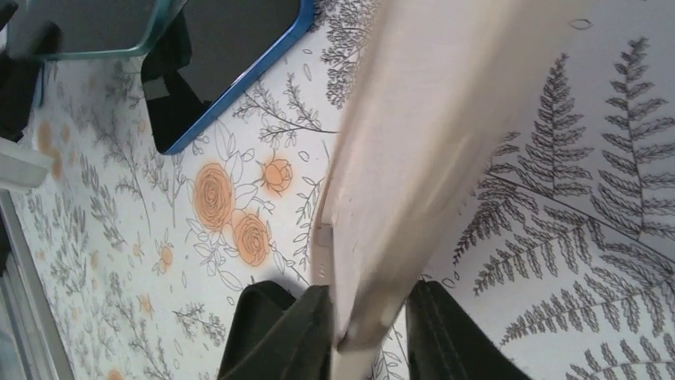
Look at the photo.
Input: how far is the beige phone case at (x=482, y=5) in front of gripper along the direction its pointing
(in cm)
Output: 5.6
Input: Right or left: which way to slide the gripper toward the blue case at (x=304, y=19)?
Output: left
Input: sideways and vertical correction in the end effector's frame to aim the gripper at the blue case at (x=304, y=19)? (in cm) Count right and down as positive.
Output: -3.3, -5.8
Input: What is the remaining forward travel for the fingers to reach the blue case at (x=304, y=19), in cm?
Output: 10.9
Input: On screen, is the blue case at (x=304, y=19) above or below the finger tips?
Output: above
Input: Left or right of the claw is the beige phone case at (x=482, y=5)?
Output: right
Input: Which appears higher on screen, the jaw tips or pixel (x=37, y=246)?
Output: pixel (x=37, y=246)
